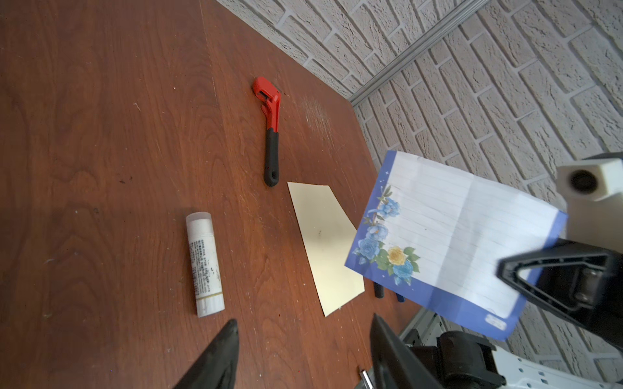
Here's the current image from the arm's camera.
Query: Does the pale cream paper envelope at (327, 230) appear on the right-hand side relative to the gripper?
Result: Yes.
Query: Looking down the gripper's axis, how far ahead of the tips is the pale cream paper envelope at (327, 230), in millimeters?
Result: Roughly 301 millimeters.
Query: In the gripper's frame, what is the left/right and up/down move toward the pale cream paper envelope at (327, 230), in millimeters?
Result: Right by 47 millimeters; down by 151 millimeters.
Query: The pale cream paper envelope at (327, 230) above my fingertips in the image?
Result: Yes.
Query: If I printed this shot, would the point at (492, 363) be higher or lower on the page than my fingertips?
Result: Lower.
